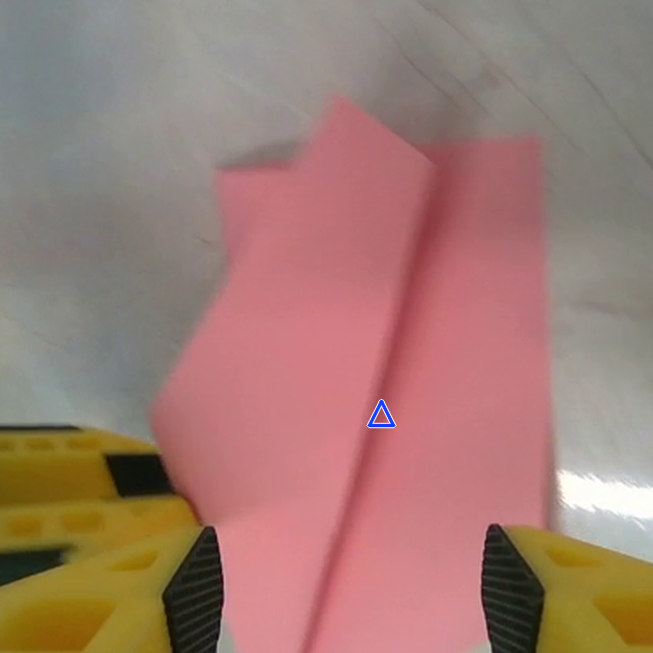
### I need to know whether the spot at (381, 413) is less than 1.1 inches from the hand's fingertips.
no

